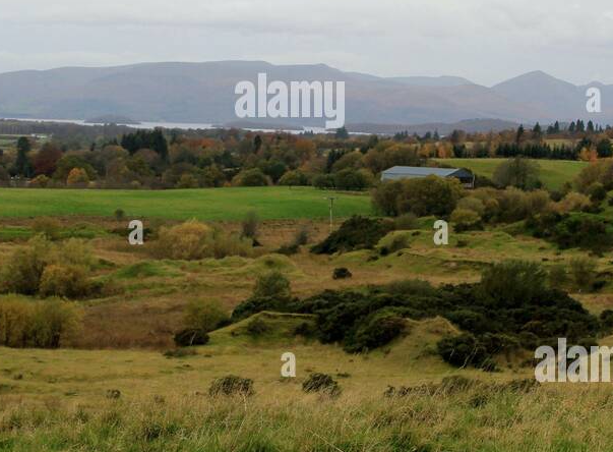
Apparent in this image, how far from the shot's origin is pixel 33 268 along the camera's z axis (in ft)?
174

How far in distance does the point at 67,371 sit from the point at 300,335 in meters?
9.75

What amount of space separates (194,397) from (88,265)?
156 ft

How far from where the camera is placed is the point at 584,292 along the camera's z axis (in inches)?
1785

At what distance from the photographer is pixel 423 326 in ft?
97.4

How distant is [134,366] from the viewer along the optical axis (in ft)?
95.7

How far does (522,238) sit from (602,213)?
7988 mm

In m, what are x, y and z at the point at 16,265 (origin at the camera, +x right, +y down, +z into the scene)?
(-19.13, 2.54, 53.04)

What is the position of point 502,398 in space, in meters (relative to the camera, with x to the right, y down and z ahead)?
(2.70, 2.36, 11.44)

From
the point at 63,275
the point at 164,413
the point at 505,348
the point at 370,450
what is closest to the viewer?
the point at 370,450

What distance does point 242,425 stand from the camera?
8.59 metres

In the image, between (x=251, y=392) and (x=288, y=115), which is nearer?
(x=251, y=392)

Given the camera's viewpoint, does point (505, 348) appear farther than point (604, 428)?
Yes

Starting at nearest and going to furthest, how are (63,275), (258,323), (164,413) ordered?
(164,413) → (258,323) → (63,275)

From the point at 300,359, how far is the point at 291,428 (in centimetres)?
2154

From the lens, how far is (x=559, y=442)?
315 inches

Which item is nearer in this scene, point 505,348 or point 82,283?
point 505,348

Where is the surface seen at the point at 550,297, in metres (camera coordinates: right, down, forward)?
(11.31, 3.27, 38.02)

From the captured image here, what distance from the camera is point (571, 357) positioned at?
81.8 feet

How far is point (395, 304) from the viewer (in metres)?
33.2

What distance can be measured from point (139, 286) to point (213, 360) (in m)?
25.0

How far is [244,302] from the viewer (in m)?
41.5

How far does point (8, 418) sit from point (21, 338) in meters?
28.2
